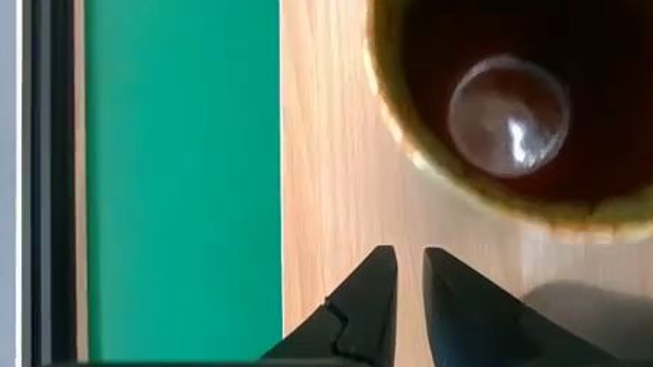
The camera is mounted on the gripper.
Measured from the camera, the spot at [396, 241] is 9 inches away.
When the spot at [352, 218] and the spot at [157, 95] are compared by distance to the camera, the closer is the spot at [352, 218].
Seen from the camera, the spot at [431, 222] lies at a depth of 8 inches.
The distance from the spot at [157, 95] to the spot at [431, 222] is 7 inches.
